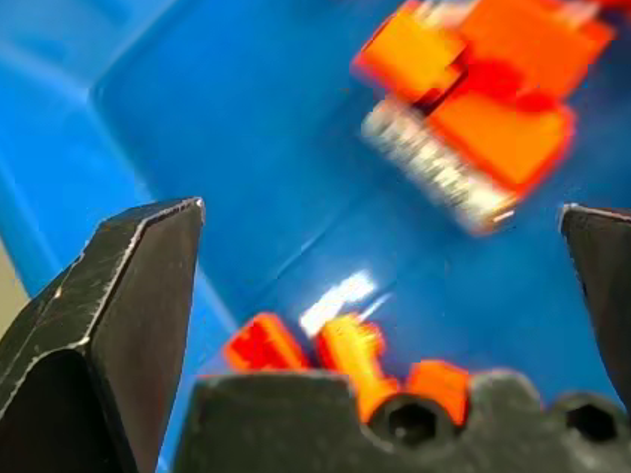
1. The blue bin at <132, 44> is the destination. Which way should the silver battery be pushed: left or right?
left
2. Given the blue bin at <132, 44>, is the silver battery down or up from it in the picture?
down
